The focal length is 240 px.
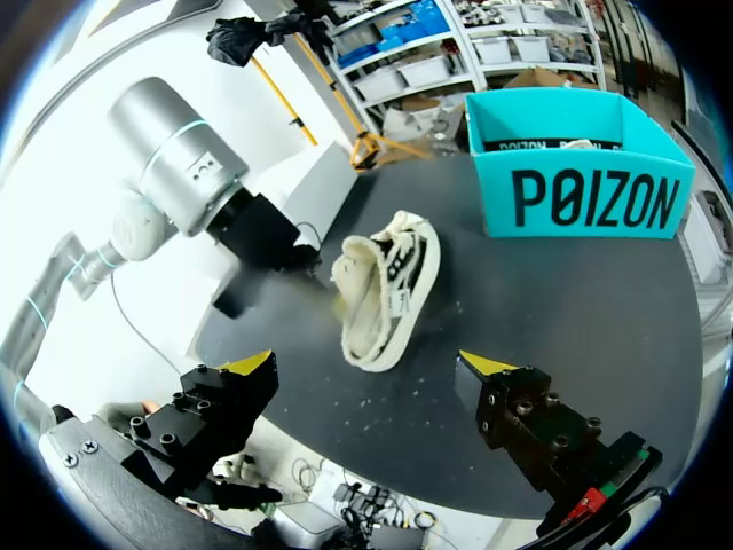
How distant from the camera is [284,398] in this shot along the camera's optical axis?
36.1 cm

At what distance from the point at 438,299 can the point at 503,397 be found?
284 mm

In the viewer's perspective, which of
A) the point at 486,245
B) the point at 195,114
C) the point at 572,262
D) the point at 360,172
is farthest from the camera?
the point at 360,172

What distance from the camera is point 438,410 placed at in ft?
0.82

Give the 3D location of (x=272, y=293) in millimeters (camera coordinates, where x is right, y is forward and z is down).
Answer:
(-232, 552, 53)

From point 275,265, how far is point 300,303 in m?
0.28

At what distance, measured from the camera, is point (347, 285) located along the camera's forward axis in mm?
336

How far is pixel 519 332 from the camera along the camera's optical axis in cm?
25.6

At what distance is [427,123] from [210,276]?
7.299 ft

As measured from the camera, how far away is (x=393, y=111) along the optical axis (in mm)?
2147

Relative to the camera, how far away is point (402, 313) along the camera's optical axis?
0.32 m

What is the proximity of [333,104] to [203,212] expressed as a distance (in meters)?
2.32

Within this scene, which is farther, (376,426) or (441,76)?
(441,76)

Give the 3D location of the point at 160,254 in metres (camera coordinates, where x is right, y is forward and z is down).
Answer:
(-1.268, 1.077, -0.103)

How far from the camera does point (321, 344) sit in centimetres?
39.5

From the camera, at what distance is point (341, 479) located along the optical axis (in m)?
0.72

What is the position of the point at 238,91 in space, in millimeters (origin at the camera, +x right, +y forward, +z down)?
(-1044, 1336, -1456)

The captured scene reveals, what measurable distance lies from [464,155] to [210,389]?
63.3 centimetres

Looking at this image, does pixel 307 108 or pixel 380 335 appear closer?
pixel 380 335

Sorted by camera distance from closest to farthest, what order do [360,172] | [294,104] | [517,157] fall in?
[517,157]
[360,172]
[294,104]

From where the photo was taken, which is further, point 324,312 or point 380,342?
point 324,312

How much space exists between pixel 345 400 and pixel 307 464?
1.04 meters

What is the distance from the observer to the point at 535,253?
30.0 cm
